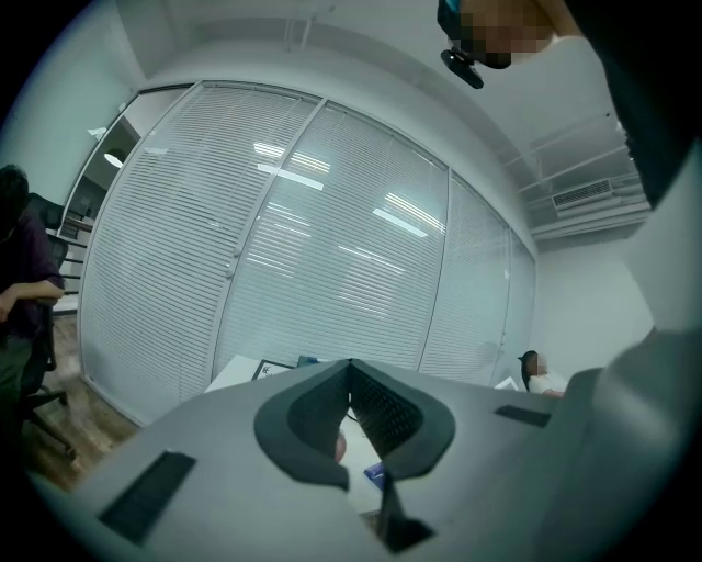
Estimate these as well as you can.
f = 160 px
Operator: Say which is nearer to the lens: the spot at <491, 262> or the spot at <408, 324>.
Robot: That's the spot at <408, 324>.
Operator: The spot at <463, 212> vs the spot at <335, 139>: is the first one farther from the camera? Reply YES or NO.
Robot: YES.
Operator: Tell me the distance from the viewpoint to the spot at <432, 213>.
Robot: Roughly 96.6 cm.
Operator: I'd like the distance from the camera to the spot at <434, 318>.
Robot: Maybe 90.6 cm.
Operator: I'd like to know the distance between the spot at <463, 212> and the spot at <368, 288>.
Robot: Around 101.2 cm.
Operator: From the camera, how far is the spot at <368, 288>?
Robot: That's 79.3 cm.
